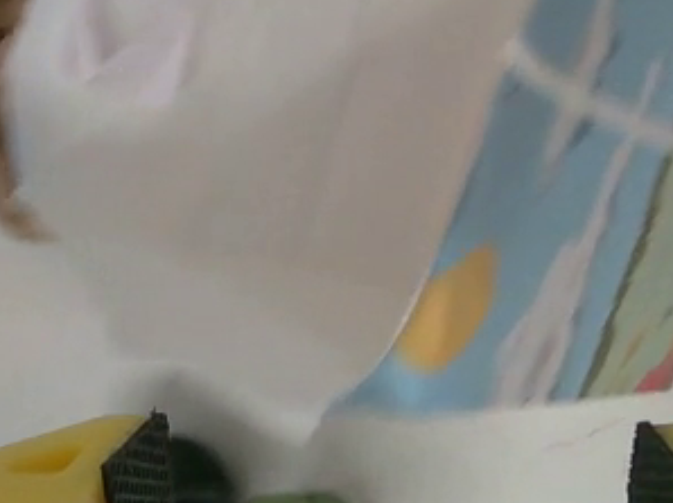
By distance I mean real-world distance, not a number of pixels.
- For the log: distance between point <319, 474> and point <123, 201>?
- 269 mm
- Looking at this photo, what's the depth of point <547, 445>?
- 413 mm
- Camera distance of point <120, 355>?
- 563 mm
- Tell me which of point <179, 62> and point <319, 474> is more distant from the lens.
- point <319, 474>
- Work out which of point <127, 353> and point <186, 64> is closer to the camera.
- point <186, 64>
